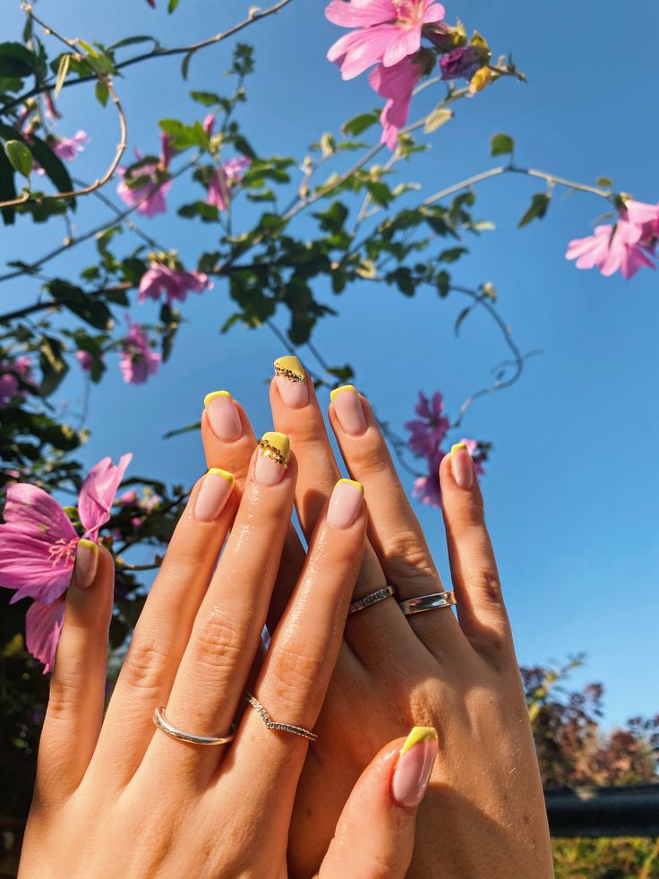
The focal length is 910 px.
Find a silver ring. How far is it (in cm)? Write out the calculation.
Position in the image: (189, 736)
Endpoints: (153, 721), (232, 740)
Size in pixels = √((232 − 153)² + (740 − 721)²) = 81 px
Real size ≈ 1.9 cm
Depth = focal length × real size ÷ size in pixels = 910 × 1.9 ÷ 81 = 21.3 cm
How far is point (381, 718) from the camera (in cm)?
23.0
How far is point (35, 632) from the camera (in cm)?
23.5
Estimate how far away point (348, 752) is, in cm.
23.1
